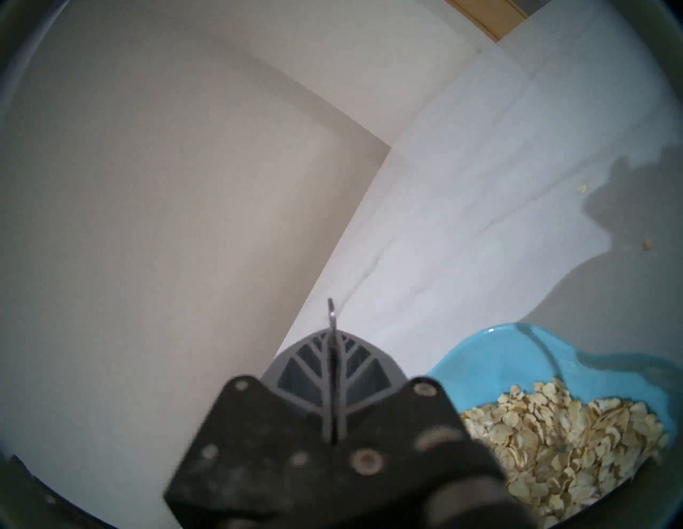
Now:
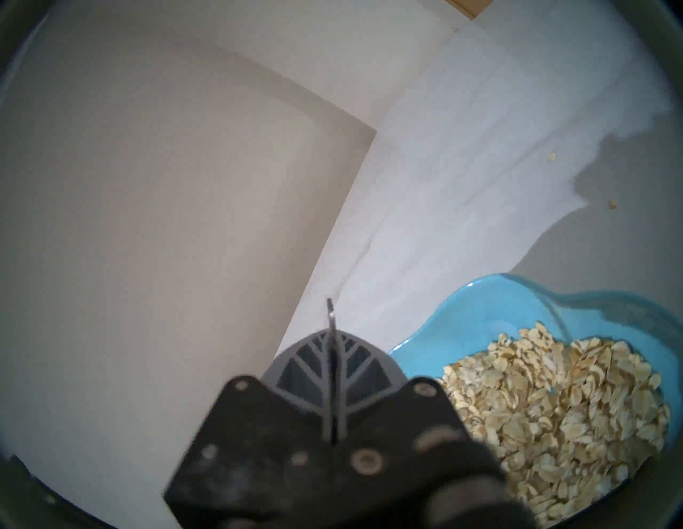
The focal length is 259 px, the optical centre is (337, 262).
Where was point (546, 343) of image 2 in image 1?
[562, 400]
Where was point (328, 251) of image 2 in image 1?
[335, 263]
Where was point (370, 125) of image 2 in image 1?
[383, 140]
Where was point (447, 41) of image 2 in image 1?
[471, 60]
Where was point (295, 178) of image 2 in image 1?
[307, 186]
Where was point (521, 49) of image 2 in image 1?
[551, 72]
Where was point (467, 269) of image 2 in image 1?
[483, 302]
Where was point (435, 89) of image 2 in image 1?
[456, 108]
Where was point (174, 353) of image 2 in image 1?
[170, 353]
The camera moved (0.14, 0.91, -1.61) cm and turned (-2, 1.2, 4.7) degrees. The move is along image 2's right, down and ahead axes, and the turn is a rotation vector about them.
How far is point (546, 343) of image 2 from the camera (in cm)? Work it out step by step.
Same point in image 1: (562, 400)
Lens distortion: too large to triangulate
Depth ~ 11.4 cm
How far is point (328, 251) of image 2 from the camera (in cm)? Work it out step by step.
Same point in image 1: (335, 263)
Lens distortion: small
Corrected for the turn = (335, 263) rotated by (2, -1.2, -4.7) degrees = (329, 254)
Parallax in y = 254 - 251 = 3 px, too small to triangulate
Depth ~ 72.3 cm
